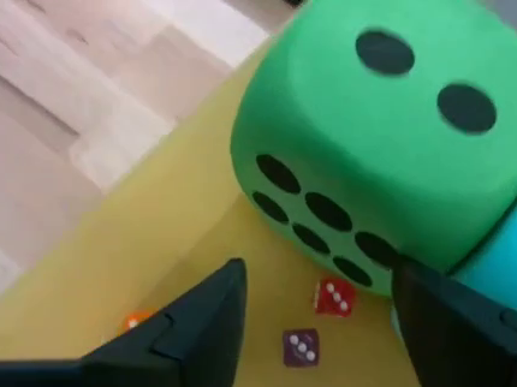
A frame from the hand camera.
<question>To put the green die @ (391,120) where the small purple die @ (302,349) is, should it go right or left in the photo?
[a] left
[b] right</question>
<answer>[a]</answer>
<question>Tell me the move, in the camera's own directions (left/right, up/down, forward/back), that brings the green die @ (391,120) to where the small red die @ (332,298) is.
[a] left by 0.9 centimeters, up by 5.8 centimeters, forward by 5.9 centimeters
[b] left by 0.9 centimeters, down by 5.8 centimeters, forward by 5.9 centimeters</question>
<answer>[b]</answer>
<question>How does the small purple die @ (302,349) compare with the green die @ (391,120) in distance from the camera? Select farther or closer.
[a] farther
[b] closer</question>
<answer>[a]</answer>
<question>Toward the small purple die @ (302,349), does the green die @ (391,120) need to move up or down in the image?
[a] up
[b] down</question>
<answer>[b]</answer>
<question>Is the small red die @ (332,298) wider than 4 centimeters in width?
[a] No
[b] Yes</question>
<answer>[a]</answer>
